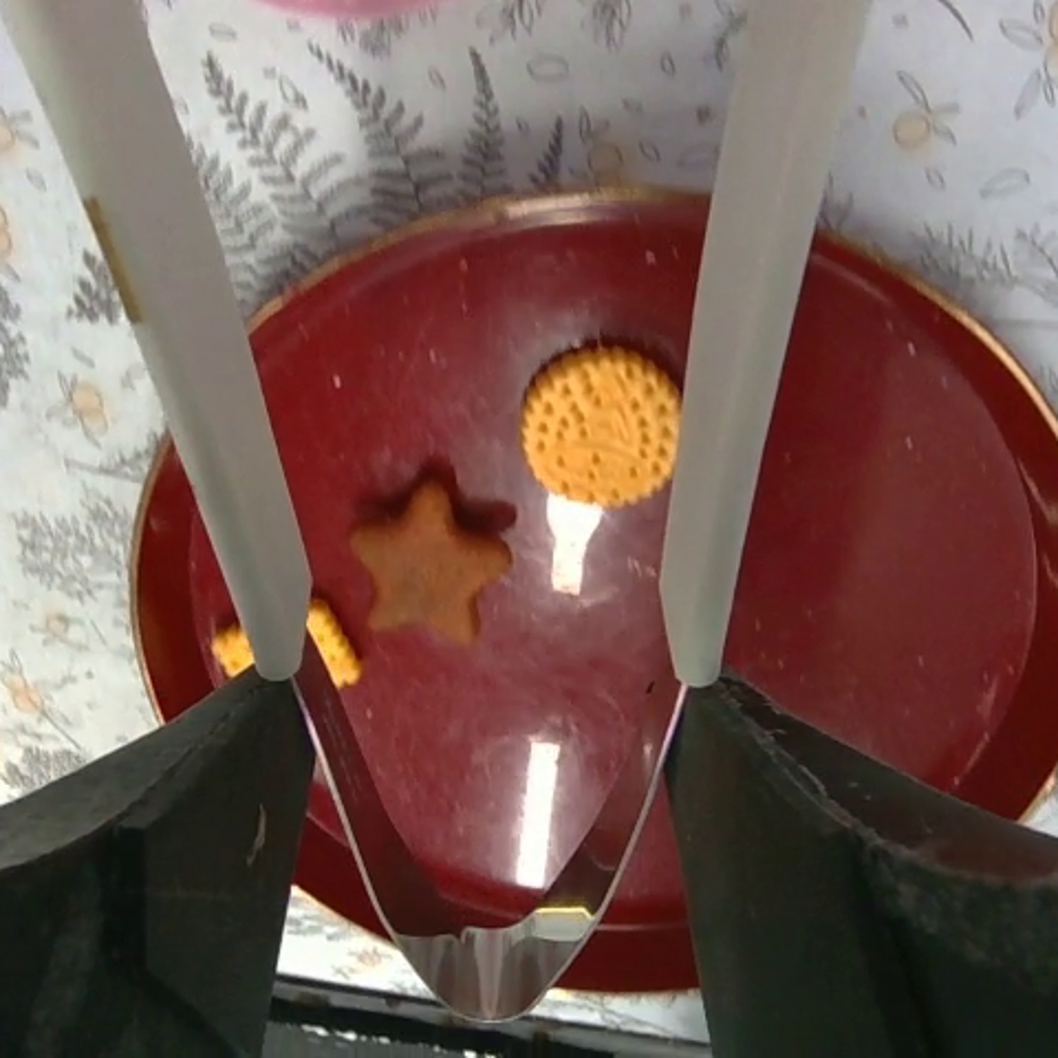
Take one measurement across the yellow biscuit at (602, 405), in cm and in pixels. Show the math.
Real size ~ 4.7 cm
Edges: (590, 503), (610, 346)
Size in pixels = sqrt((610 - 590)**2 + (503 - 346)**2) = 158 px
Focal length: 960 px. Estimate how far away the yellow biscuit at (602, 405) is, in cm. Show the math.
Depth = focal length * real size / size in pixels = 960 * 4.7 / 158 = 28.6 cm
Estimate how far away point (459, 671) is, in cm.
33.7
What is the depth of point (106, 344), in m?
0.296
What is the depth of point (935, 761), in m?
0.332
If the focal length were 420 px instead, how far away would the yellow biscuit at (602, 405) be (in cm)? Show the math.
Depth = focal length * real size / size in pixels = 420 * 4.7 / 158 = 12.5 cm
